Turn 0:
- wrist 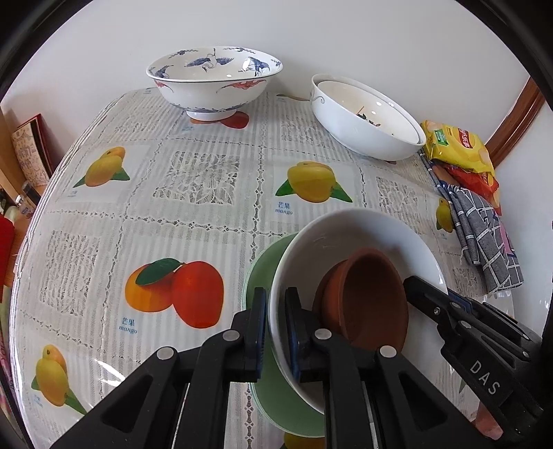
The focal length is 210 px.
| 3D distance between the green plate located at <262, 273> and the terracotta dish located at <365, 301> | 6.9 centimetres |
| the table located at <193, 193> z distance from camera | 19.0 centimetres |
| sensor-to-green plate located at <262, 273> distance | 12.5 centimetres |
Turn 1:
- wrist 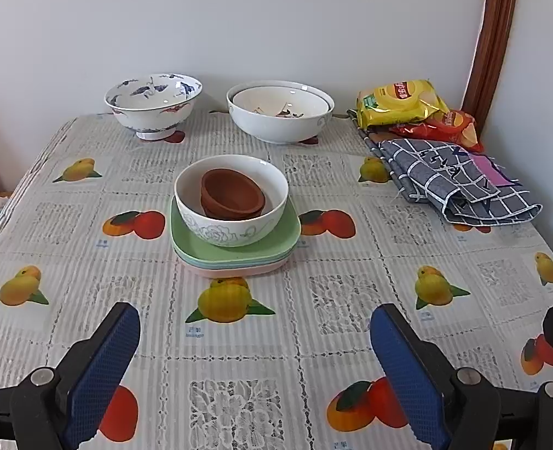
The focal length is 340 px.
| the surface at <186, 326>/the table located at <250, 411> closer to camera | the table located at <250, 411> |
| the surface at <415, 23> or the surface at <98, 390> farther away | the surface at <415, 23> |
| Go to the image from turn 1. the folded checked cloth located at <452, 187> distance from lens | 42.6 centimetres |
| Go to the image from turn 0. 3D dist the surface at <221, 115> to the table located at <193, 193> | 13.9 centimetres |
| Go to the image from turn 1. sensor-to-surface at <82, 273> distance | 33.6 centimetres |
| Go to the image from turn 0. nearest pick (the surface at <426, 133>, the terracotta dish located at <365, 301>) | the terracotta dish located at <365, 301> |
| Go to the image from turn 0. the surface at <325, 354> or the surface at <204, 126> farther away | the surface at <204, 126> |
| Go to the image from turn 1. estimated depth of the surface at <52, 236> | 37.0 centimetres |
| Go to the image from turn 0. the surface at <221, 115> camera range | 24.8 centimetres |
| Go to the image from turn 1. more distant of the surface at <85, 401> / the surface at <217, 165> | the surface at <217, 165> |
